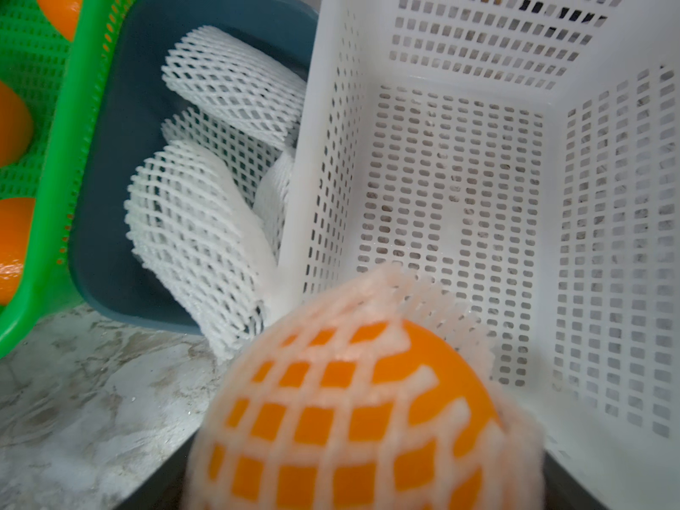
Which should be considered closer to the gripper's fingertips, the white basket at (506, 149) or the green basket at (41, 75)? white basket
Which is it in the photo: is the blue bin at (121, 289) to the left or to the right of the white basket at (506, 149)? left
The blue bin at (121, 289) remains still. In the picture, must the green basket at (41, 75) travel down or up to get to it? down
